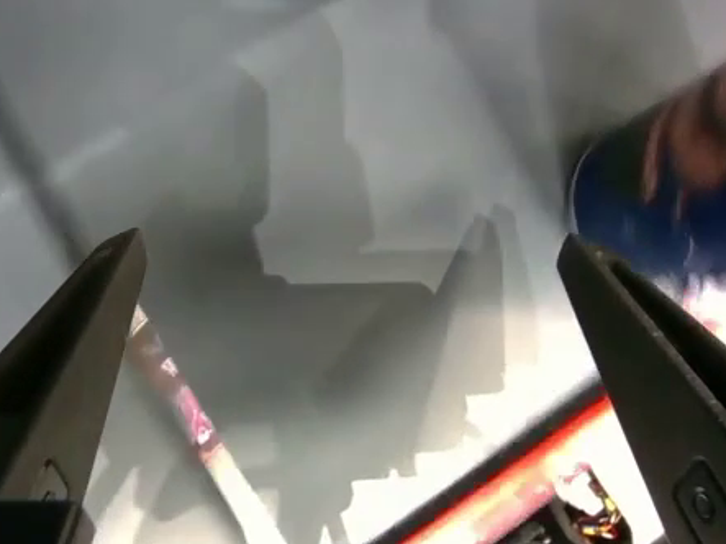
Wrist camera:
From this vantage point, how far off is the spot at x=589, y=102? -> It's about 18.1 centimeters away.
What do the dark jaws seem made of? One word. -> Metal
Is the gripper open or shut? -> Open, holding nothing
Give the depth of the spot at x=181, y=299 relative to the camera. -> It's roughly 15.4 centimeters from the lens.
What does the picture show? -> A blurry view between two dark gripper jaws of a pale surface with shadows, a rounded blue object at the right, a red and black item at the bottom, and a narrow pale strip with pink markings at the left.
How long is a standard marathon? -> A standard marathon is about 42.2 kilometres long.
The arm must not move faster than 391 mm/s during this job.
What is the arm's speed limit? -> 391 mm/s
